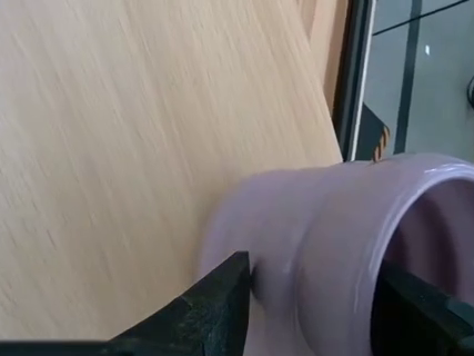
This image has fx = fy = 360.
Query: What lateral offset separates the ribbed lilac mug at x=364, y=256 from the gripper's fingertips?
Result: 0.4 inches to the right.
